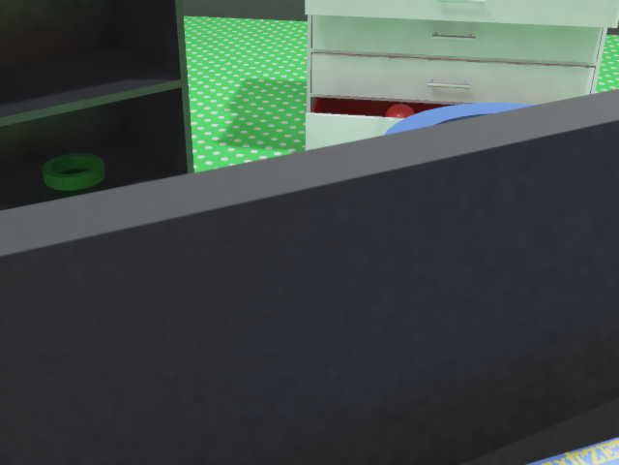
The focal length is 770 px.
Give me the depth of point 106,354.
108 mm
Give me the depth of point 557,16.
1699 mm
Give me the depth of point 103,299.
104 mm
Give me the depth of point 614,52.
2802 mm
